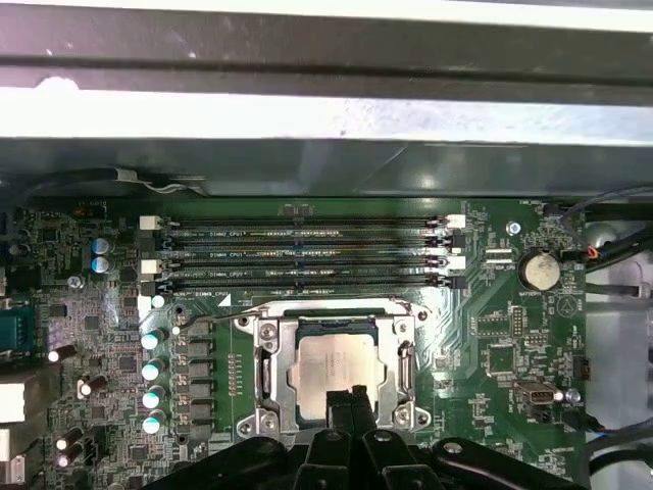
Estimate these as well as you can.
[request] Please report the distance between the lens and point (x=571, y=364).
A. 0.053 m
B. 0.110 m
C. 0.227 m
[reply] C. 0.227 m
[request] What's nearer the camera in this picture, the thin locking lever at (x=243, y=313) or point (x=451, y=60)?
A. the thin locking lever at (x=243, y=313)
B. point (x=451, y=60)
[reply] B. point (x=451, y=60)
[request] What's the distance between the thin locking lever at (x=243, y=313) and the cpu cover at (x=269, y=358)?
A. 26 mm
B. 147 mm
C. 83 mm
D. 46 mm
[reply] A. 26 mm
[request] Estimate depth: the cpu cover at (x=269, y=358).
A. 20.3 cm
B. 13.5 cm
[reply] A. 20.3 cm
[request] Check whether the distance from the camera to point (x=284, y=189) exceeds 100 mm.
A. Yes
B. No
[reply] A. Yes
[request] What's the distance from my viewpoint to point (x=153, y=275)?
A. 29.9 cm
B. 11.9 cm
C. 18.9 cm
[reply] C. 18.9 cm
